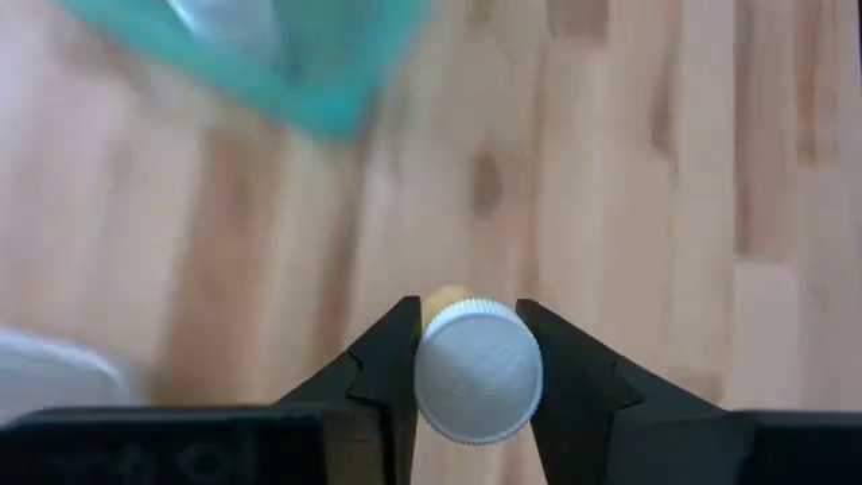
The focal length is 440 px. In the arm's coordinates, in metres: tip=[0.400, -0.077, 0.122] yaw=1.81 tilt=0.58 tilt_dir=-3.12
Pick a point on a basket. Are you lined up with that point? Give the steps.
Basket: at (323, 93)
Spot straight below the gripper: (474, 322)
Gap right in the image ≈ -0.059 m
Gap up in the image ≈ 0.143 m
Image right, in the arm's axes = (cos(yaw), sin(yaw)) = (cos(1.81), sin(1.81)) = (-0.237, 0.972)
Image up, in the arm's axes = (-sin(yaw), cos(yaw)) = (-0.972, -0.237)
Move = gap right × image right + gap up × image up = -0.059 × (-0.237, 0.972) + 0.143 × (-0.972, -0.237) = (-0.125, -0.091) m
New position = tip + move = (0.400, -0.077) + (-0.125, -0.091) = (0.275, -0.168) m
Length of the move = √((-0.125)² + (-0.091)²) = 0.155 m
Lined up (within 0.02 m)? 0.155 ≥ 0.02, so no
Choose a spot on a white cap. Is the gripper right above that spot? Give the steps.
White cap: at (480, 341)
Spot straight below the gripper: (474, 322)
Gap right in the image ≈ -0.004 m
Gap up in the image ≈ -0.005 m
Image right, in the arm's axes = (cos(yaw), sin(yaw)) = (cos(1.81), sin(1.81)) = (-0.237, 0.972)
Image up, in the arm's axes = (-sin(yaw), cos(yaw)) = (-0.972, -0.237)
Move = gap right × image right + gap up × image up = -0.004 × (-0.237, 0.972) + (-0.005) × (-0.972, -0.237) = (0.006, -0.003) m
New position = tip + move = (0.400, -0.077) + (0.006, -0.003) = (0.406, -0.080) m
Length of the move = √(0.006² + (-0.003)²) = 0.007 m
Lined up (within 0.02 m)? 0.007 < 0.02, so yes
